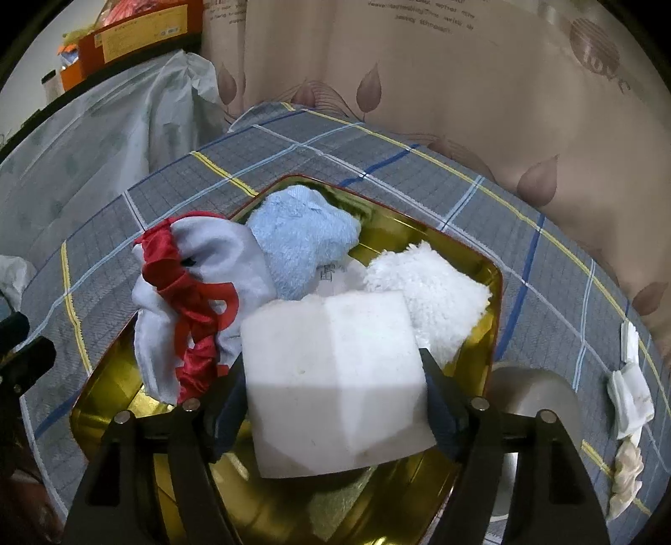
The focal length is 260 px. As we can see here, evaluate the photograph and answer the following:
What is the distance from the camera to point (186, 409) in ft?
0.223

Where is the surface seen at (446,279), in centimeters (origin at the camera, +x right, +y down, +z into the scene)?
(6.2, -0.2, 13.3)

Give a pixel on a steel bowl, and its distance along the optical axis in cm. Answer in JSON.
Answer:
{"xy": [533, 390], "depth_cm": 11.2}

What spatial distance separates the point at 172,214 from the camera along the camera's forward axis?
0.218 metres

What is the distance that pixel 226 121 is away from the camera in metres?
0.428

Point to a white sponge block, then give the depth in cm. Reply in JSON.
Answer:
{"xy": [327, 335], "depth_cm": 9.9}

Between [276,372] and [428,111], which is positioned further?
[428,111]

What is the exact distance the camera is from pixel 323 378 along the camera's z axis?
91 millimetres

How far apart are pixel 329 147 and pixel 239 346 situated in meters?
0.282

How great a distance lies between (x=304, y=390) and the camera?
88mm

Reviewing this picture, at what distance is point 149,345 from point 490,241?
29.7 cm

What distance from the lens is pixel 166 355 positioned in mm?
110

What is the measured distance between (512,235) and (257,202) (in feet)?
0.880

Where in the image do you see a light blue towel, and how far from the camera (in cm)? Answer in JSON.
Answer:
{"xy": [302, 247], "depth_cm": 14.9}

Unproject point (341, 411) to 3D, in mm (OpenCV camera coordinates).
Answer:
(3, 46, 84)

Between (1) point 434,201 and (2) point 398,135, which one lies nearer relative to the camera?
(1) point 434,201

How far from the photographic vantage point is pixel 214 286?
109 millimetres

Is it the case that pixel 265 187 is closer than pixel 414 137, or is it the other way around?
pixel 265 187

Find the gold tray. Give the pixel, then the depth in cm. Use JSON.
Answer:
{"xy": [474, 268], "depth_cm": 16.0}

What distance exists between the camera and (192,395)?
10.5cm

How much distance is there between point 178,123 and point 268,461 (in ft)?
2.522

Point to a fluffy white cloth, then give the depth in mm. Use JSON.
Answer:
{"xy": [427, 289], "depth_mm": 130}
